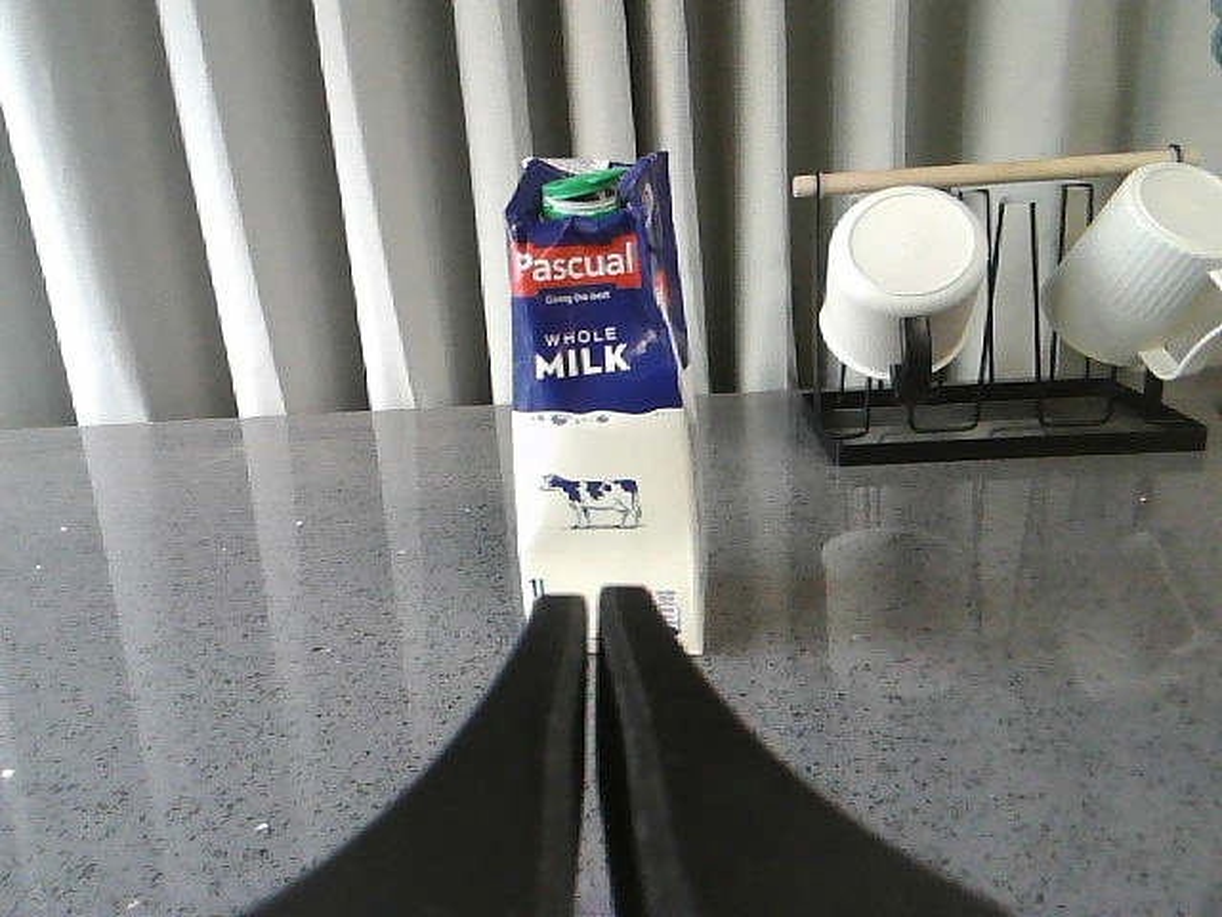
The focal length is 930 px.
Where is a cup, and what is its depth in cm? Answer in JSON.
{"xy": [1131, 300], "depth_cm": 54.5}
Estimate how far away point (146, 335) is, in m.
0.812
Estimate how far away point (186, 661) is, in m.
0.414
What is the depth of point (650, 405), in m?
0.354
